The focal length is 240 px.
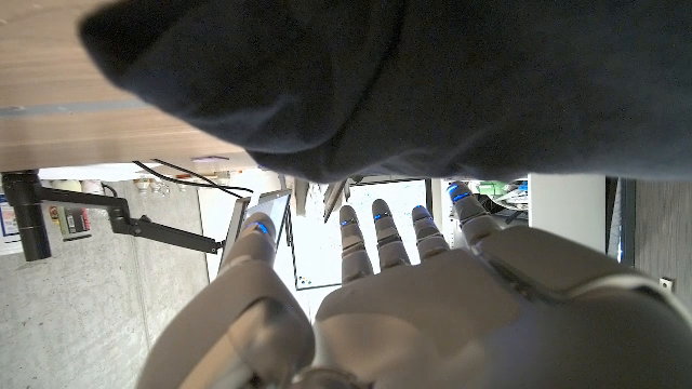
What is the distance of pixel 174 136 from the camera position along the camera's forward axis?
312 mm

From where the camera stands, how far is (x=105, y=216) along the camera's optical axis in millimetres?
1225

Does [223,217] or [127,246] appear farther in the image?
[223,217]

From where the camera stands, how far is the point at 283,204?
101.9 centimetres

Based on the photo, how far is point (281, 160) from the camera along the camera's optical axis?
9.9 cm

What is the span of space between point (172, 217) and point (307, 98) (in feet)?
6.97

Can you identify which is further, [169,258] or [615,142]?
[169,258]

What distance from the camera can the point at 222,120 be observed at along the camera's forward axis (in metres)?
0.06

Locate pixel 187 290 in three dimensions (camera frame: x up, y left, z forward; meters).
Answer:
(-0.603, 1.250, 1.878)

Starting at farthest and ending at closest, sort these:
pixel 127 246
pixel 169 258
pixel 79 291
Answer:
pixel 169 258 > pixel 127 246 > pixel 79 291

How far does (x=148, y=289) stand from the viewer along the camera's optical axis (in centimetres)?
147.9

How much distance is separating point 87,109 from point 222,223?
2185 mm

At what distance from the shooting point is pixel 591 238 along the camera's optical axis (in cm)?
129.2

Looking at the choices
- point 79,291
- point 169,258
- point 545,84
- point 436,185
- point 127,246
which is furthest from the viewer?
point 436,185

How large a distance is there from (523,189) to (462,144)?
1631 mm

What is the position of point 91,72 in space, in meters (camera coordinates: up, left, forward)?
(0.073, 0.152, 0.142)

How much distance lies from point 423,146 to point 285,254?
228.2cm

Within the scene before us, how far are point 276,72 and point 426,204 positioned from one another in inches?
83.06

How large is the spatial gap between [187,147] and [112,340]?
1.44 meters

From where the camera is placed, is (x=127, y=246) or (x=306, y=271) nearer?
(x=127, y=246)

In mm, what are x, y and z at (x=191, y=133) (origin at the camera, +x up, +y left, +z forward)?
(85, 196, 302)

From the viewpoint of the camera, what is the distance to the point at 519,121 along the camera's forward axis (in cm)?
6.2

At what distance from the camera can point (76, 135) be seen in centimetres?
26.6
